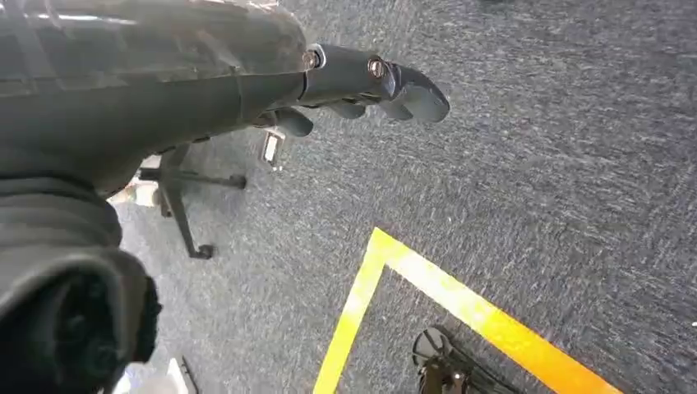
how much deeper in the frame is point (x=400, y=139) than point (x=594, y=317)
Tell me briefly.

The range offset of point (x=400, y=139) beyond point (x=594, y=317) is 21.6 centimeters.

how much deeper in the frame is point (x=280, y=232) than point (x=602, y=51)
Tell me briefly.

The range offset of point (x=280, y=232) beyond point (x=602, y=51) is 46.5 centimeters.

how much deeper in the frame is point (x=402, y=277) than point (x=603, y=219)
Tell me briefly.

The range offset of point (x=402, y=277) beyond point (x=603, y=219) is 20.8 centimeters.

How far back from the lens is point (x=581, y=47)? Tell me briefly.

Looking through the camera, point (x=581, y=47) is about 48.7 centimeters away.

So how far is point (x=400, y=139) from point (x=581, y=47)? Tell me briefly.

The straight-line distance between point (x=400, y=139) and point (x=581, y=47) is 31.2 centimeters.

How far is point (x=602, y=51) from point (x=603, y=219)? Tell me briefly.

The segment joining point (x=602, y=51) and point (x=603, y=219) has a length of 22.5 centimeters.

